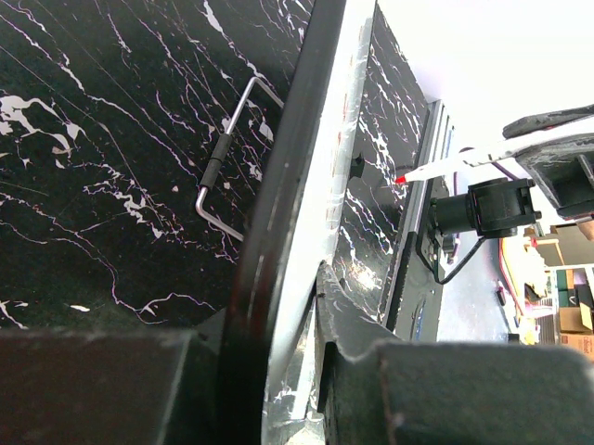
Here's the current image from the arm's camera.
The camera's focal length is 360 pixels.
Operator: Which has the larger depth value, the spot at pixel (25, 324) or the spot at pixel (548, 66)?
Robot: the spot at pixel (548, 66)
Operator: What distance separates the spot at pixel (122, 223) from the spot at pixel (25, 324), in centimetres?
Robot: approx. 7.6 cm
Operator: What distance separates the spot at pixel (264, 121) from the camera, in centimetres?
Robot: approx. 35.2 cm
